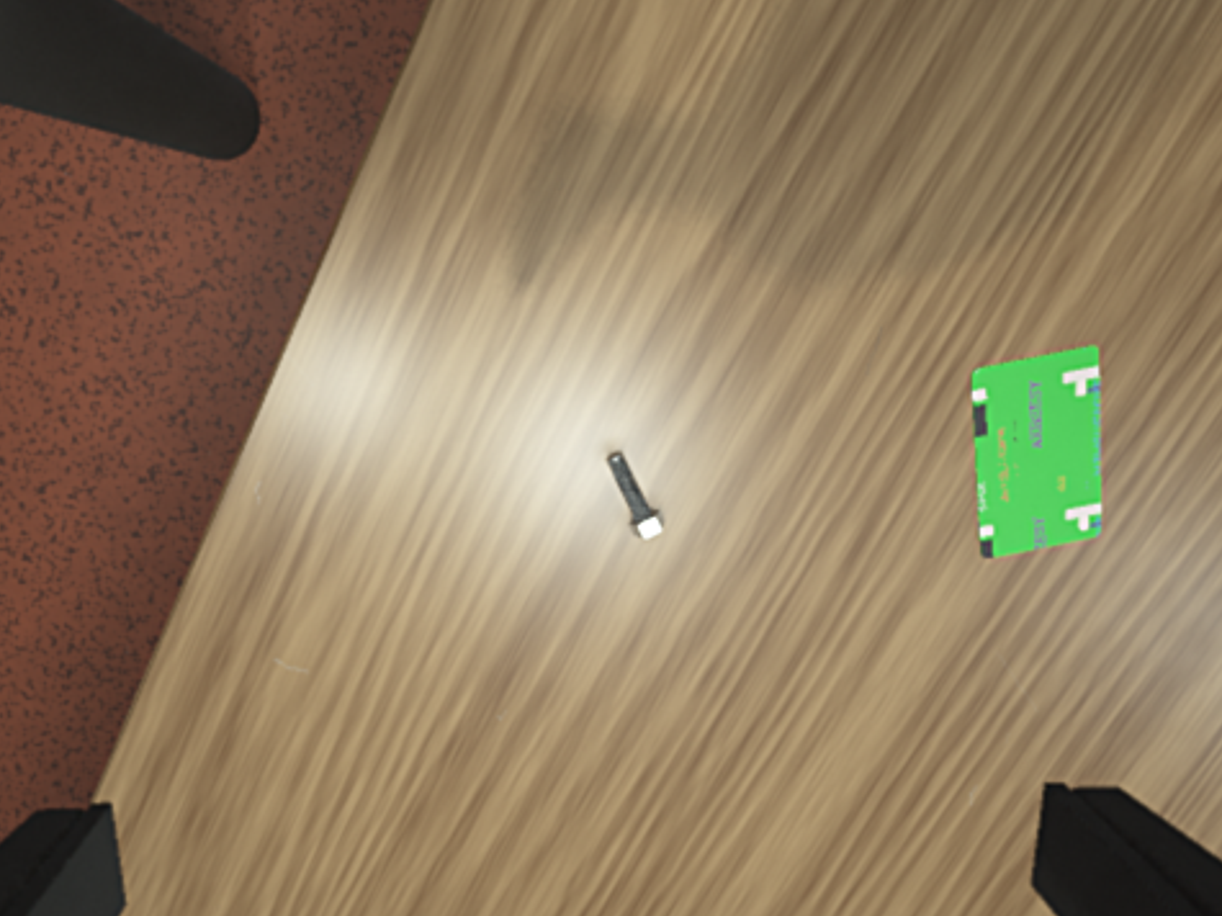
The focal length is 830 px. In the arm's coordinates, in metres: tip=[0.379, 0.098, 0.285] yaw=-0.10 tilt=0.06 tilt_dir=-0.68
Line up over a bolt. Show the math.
Bolt: at (634, 497)
Going straight down, the gripper lands at: (509, 404)
Gap right in the picture ~ 0.050 m
Gap up in the picture ~ -0.038 m
Picture right, in the arm's axes = (cos(yaw), sin(yaw)) = (cos(-0.10), sin(-0.10)) = (0.995, -0.100)
Picture up, in the arm's axes = (-sin(yaw), cos(yaw)) = (0.100, 0.995)
Move = gap right * picture right + gap up * picture up = 0.050 * (0.995, -0.100) + (-0.038) * (0.100, 0.995) = (0.046, -0.043) m
New position = tip + move = (0.379, 0.098) + (0.046, -0.043) = (0.425, 0.055) m
Length of the move = sqrt(0.046**2 + (-0.043)**2) = 0.063 m
Already lined up (within 0.02 m)? 0.063 >= 0.02, so no
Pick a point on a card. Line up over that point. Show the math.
Card: at (1038, 451)
Going straight down, the gripper lands at: (509, 404)
Gap right in the picture ~ 0.225 m
Gap up in the picture ~ -0.026 m
Picture right, in the arm's axes = (cos(yaw), sin(yaw)) = (cos(-0.10), sin(-0.10)) = (0.995, -0.100)
Picture up, in the arm's axes = (-sin(yaw), cos(yaw)) = (0.100, 0.995)
Move = gap right * picture right + gap up * picture up = 0.225 * (0.995, -0.100) + (-0.026) * (0.100, 0.995) = (0.221, -0.048) m
New position = tip + move = (0.379, 0.098) + (0.221, -0.048) = (0.600, 0.050) m
Length of the move = sqrt(0.221**2 + (-0.048)**2) = 0.226 m
Already lined up (within 0.02 m)? 0.226 >= 0.02, so no
